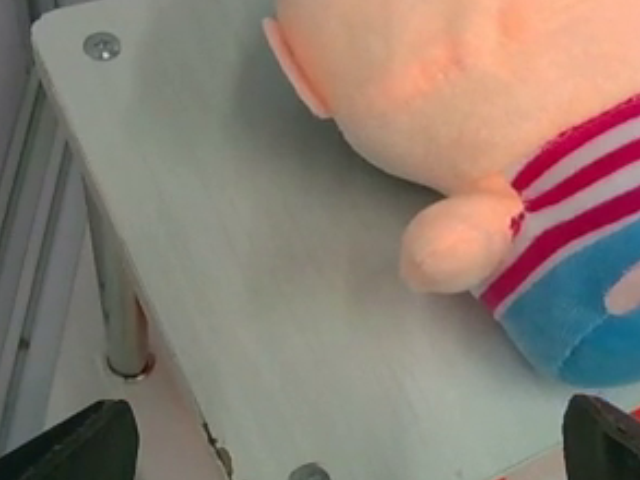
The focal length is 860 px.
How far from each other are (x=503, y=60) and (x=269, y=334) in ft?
0.33

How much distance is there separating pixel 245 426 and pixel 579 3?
13.8 cm

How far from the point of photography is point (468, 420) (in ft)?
0.80

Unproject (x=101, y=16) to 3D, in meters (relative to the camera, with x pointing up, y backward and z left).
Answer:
(0.075, -0.295, 0.073)

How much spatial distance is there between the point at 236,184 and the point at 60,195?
17.34 inches

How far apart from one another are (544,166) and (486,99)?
0.075ft

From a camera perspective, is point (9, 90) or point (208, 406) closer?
point (208, 406)

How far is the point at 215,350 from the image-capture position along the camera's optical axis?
24.1 cm

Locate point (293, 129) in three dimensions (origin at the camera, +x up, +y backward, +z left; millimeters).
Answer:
(36, -284, 8)

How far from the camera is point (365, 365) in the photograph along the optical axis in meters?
0.25

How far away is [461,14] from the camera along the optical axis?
0.674 ft

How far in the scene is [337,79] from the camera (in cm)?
22.4

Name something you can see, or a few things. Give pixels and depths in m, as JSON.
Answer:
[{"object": "shelf", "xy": [199, 289], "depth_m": 0.249}, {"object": "boy doll", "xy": [549, 70], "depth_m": 0.209}]

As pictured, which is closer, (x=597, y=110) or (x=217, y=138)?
(x=597, y=110)

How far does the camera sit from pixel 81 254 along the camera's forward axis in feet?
2.12

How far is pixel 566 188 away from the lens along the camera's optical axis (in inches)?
8.24

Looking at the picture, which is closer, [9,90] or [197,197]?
[197,197]

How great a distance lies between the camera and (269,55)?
11.71 inches
